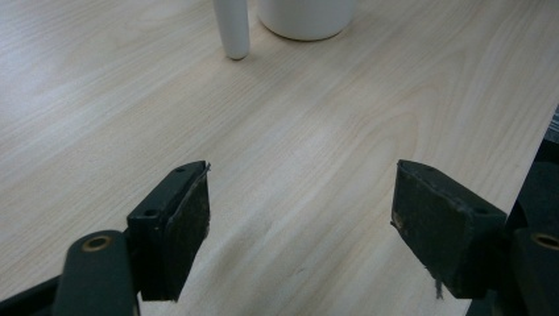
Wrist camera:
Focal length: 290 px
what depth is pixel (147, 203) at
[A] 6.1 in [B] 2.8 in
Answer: [B]
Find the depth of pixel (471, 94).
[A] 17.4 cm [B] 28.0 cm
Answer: [A]
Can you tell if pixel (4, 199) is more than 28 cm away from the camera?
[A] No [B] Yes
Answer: [A]
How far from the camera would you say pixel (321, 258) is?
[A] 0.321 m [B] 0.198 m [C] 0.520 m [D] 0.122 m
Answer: [D]
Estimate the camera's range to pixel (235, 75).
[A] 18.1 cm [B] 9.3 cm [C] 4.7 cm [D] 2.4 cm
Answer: [A]
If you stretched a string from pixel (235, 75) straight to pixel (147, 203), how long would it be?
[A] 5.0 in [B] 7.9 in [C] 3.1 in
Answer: [A]
